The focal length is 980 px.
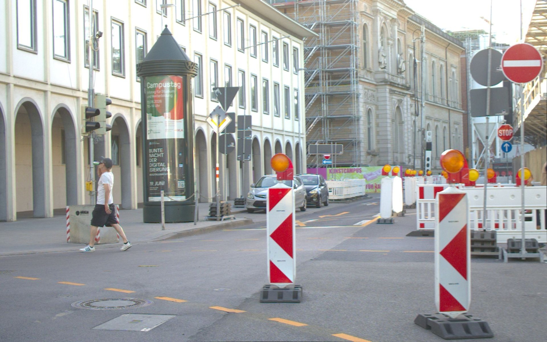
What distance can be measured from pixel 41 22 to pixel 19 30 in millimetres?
1876

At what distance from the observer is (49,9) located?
31.4 metres

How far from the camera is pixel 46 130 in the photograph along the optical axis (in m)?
31.3

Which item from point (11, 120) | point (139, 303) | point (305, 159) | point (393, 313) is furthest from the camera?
point (305, 159)

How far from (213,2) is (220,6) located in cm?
140

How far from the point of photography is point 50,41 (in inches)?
1234

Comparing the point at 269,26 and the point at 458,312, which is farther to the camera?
the point at 269,26

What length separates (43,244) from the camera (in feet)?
63.7

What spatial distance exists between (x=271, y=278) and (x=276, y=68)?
4940cm

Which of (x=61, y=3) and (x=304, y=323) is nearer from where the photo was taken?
(x=304, y=323)

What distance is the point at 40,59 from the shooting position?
30569mm

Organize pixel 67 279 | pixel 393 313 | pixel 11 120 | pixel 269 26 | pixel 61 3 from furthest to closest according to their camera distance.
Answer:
pixel 269 26 → pixel 61 3 → pixel 11 120 → pixel 67 279 → pixel 393 313

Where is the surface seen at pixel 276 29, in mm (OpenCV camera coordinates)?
(287, -8677, 61679)

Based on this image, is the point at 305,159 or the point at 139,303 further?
the point at 305,159

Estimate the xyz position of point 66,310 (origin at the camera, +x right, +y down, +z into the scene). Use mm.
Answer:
(-2083, 1442, 9925)

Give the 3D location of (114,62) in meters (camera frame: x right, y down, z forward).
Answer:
(-5.87, -3.90, 36.60)

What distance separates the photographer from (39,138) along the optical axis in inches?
1494

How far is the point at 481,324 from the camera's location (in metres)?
8.21

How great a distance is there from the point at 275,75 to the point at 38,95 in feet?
105

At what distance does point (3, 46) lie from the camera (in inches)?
1111

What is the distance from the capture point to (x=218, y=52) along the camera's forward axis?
165 ft

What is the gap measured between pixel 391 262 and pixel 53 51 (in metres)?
19.9

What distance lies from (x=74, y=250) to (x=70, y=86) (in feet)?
49.8
